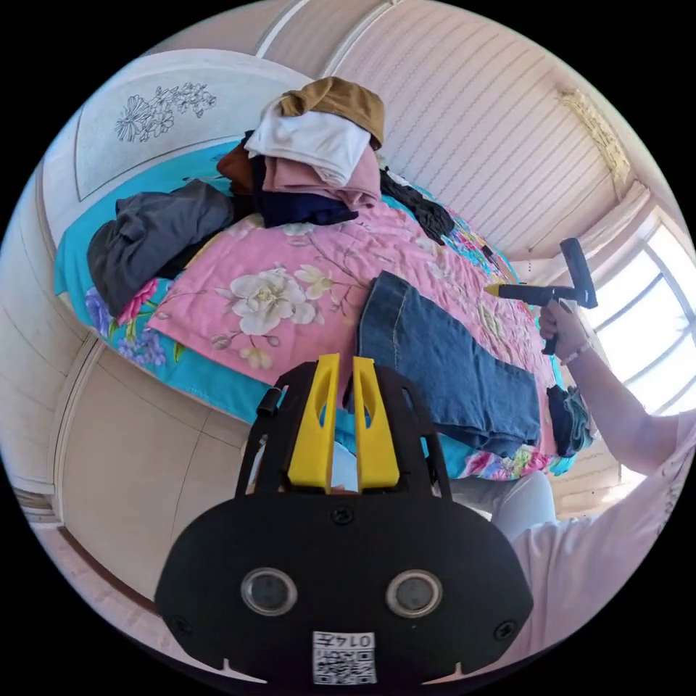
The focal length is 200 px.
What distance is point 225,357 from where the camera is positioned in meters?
0.271

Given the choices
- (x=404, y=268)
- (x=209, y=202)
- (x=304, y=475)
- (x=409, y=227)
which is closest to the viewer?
(x=304, y=475)

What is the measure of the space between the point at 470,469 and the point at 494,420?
0.429 ft

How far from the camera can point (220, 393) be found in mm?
294

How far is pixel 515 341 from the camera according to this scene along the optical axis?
2.395ft

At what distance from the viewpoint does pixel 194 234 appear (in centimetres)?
27.9

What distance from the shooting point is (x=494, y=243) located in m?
1.726

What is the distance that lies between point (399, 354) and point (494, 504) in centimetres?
70.6

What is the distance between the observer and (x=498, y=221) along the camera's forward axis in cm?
151.9

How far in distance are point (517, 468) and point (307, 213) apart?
96.1 centimetres

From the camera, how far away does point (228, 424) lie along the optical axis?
2.441 feet

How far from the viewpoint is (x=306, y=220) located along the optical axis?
44.6 cm

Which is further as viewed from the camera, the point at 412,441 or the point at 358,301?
the point at 358,301

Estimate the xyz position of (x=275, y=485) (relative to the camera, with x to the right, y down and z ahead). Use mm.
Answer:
(-25, 43, 56)

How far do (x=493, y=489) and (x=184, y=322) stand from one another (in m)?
0.978

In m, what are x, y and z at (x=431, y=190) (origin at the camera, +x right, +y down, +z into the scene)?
(0.764, -1.604, 1.516)

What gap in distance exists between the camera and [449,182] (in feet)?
4.558

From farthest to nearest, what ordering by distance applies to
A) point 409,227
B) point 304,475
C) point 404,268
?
point 409,227 > point 404,268 > point 304,475

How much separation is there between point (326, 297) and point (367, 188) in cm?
27.9

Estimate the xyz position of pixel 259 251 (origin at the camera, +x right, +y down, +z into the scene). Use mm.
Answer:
(-181, -201, 345)

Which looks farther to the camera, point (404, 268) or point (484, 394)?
point (404, 268)

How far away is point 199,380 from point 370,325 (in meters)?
0.304
